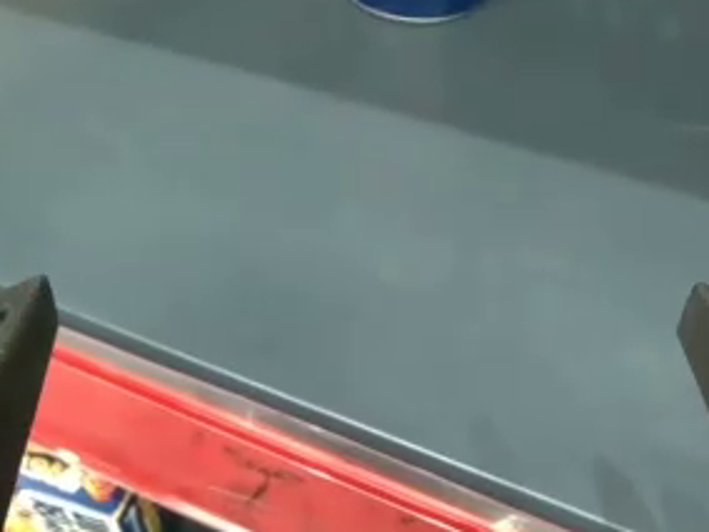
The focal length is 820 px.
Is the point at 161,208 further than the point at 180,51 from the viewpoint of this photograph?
No

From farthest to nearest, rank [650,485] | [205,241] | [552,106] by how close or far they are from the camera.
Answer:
[552,106], [205,241], [650,485]

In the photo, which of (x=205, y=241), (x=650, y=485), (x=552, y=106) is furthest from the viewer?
(x=552, y=106)

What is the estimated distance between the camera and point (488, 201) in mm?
327

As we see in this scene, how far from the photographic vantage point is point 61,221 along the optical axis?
307 mm

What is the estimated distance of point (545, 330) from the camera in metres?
0.286

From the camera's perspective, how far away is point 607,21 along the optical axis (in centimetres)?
41.6

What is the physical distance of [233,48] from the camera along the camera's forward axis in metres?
0.389

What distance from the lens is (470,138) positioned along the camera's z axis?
1.153ft

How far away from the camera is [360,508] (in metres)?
0.259

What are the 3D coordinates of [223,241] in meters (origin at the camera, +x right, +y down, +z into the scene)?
(-0.049, -0.009, 0.305)

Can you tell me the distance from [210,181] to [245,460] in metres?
0.116

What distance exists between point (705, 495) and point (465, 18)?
0.257 metres

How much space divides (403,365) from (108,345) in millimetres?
99

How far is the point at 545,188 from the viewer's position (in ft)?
1.093

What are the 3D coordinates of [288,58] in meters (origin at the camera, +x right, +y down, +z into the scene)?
(-0.031, -0.095, 0.385)

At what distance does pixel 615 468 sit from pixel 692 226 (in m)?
0.116

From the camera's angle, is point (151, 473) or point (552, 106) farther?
point (552, 106)

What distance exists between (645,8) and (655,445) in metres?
0.253

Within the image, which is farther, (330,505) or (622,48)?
(622,48)

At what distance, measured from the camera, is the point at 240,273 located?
0.964 feet

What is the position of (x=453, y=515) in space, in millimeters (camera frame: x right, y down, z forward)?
(30, 77, 248)

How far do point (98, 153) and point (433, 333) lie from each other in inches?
6.17
